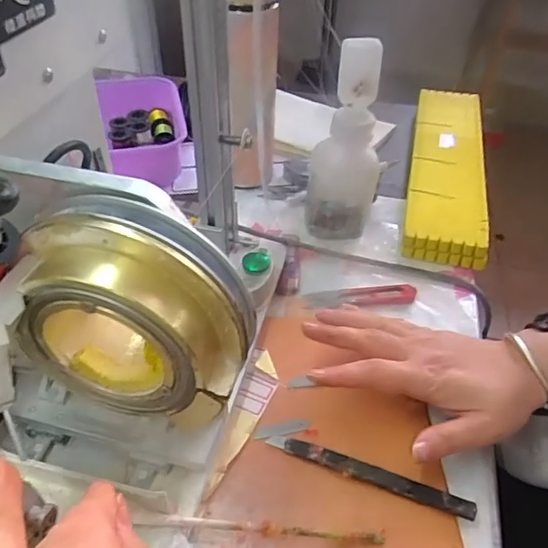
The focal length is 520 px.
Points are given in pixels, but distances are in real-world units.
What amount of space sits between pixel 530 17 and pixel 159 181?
149.6 centimetres

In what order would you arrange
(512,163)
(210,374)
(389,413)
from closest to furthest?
1. (210,374)
2. (389,413)
3. (512,163)

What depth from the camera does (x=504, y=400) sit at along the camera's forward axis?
0.355 meters

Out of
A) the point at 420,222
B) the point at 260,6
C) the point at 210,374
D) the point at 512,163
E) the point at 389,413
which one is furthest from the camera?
the point at 512,163

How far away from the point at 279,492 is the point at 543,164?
2.104 metres

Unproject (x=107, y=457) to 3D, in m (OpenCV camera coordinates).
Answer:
(-0.108, 0.119, 0.339)

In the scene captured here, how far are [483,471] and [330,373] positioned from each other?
124mm

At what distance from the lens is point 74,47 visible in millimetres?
485

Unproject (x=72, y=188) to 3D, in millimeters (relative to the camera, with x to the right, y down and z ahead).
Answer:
(-91, -38, 235)

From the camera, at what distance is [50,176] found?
0.239 m

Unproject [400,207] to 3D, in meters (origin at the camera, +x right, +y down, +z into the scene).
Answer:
(0.143, -0.075, 0.588)

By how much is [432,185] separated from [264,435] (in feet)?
1.140

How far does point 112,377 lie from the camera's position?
261 millimetres

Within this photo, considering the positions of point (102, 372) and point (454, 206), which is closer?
point (102, 372)

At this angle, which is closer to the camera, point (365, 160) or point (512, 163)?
point (365, 160)

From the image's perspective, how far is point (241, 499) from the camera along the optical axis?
341 millimetres

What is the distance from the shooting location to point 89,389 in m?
0.268

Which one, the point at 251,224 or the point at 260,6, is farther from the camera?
the point at 251,224

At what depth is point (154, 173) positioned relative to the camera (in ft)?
1.907

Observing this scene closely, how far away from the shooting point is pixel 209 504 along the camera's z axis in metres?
0.335

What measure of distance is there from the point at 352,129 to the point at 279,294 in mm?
163

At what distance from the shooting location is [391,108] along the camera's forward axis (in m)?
0.774

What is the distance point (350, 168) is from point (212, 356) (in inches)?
11.64
